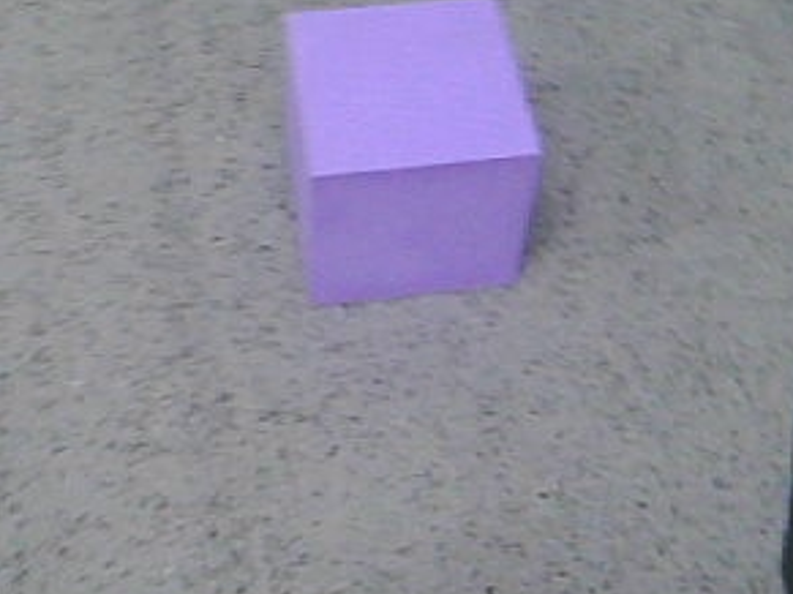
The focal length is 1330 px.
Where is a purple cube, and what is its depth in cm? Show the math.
Pixel: (415, 137)
Edge pixels: (403, 3), (427, 289)
Size in pixels = sqrt((427 - 403)^2 + (289 - 3)^2) = 287 px
True size ≈ 8.1 cm
Depth = focal length * true size / size in pixels = 1330 * 8.1 / 287 = 37.5 cm
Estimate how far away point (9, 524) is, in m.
0.340
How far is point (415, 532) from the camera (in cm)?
33.8
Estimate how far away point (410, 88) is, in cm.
35.8
